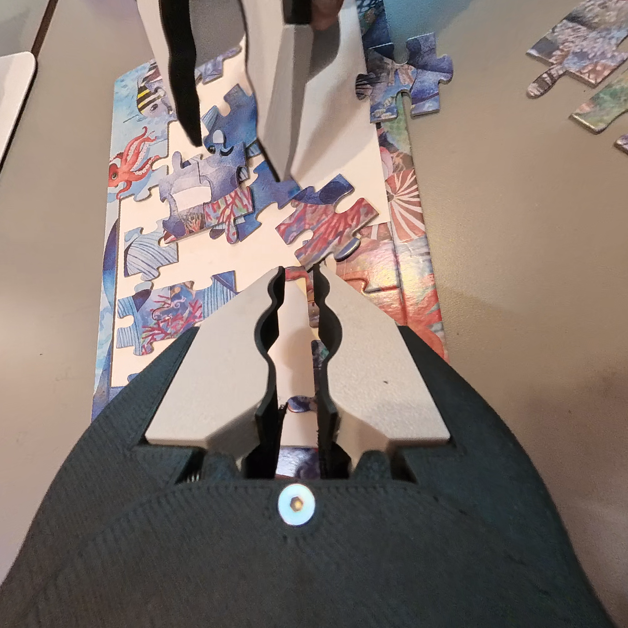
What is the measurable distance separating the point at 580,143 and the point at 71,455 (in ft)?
0.664

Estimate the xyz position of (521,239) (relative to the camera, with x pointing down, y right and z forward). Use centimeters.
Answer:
(-3.2, 8.8, 12.9)

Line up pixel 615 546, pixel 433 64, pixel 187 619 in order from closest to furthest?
pixel 187 619 < pixel 615 546 < pixel 433 64

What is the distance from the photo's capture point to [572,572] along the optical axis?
0.049 meters

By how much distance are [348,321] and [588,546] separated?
11.5cm

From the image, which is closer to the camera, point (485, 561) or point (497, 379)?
point (485, 561)

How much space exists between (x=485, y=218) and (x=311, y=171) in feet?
0.303

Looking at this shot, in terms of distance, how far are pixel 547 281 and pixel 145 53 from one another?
326 millimetres

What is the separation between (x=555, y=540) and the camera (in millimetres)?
52

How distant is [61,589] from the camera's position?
0.134 ft

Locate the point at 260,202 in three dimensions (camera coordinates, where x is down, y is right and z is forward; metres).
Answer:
(-0.068, -0.032, 0.172)

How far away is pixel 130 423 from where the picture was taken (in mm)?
65

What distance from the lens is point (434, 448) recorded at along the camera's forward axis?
6.5 centimetres

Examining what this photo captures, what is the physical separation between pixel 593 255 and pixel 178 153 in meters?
0.233

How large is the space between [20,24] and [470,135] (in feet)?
1.664

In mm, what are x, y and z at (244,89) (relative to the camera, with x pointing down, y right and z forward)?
(-149, -47, 185)

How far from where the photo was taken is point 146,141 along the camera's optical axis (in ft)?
0.687

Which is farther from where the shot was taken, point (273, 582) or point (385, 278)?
point (385, 278)

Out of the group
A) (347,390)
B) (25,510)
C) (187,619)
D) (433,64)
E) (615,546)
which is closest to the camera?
(187,619)

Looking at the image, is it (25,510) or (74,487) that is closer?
(74,487)

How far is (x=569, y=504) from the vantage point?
4.53 inches

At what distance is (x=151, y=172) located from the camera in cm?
20.4

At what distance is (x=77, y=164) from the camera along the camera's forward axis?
0.768 feet
